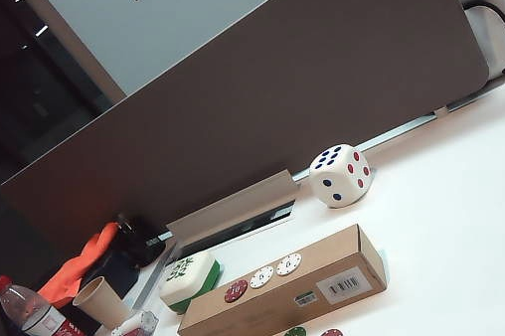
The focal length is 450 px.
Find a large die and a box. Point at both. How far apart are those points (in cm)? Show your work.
Large die: at (341, 176), depth ≈ 74.8 cm
Box: at (339, 270), depth ≈ 55.5 cm
Gap in the image plane ≈ 12.5 cm
Depth gap = 74.8 − 55.5 = 19.3 cm
Total distance = √(gap in the image plane² + depth gap²) = √(12.5² + 19.3²) = 23.0 cm
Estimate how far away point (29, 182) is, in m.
1.141
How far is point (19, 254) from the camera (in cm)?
271.3
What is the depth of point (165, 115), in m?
0.950
